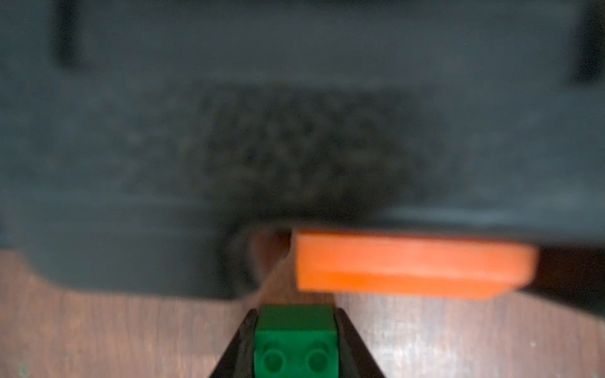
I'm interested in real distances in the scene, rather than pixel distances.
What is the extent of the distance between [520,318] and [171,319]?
0.16 m

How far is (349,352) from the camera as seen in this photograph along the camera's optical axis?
68mm

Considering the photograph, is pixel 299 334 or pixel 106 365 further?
pixel 106 365

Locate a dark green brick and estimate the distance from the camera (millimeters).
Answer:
[296, 347], 81 millimeters

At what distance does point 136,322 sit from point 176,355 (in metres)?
0.03

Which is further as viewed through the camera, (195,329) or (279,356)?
(195,329)

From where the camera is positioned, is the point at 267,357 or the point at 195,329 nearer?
the point at 267,357

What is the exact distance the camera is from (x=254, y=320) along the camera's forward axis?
0.282 feet

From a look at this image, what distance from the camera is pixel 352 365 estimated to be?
0.06 metres

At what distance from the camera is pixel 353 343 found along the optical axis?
0.07 metres

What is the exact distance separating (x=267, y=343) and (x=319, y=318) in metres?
0.02

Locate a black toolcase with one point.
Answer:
(295,130)

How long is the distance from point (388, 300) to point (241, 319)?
70 mm

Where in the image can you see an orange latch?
(409, 265)

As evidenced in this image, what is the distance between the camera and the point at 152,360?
0.347ft

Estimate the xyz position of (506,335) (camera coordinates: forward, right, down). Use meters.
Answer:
(0.097, 0.096, 0.060)

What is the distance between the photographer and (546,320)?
0.10 meters

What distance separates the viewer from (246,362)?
69 millimetres

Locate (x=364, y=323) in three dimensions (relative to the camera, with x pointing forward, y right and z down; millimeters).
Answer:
(100, 31, 57)

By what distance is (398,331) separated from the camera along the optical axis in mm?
99
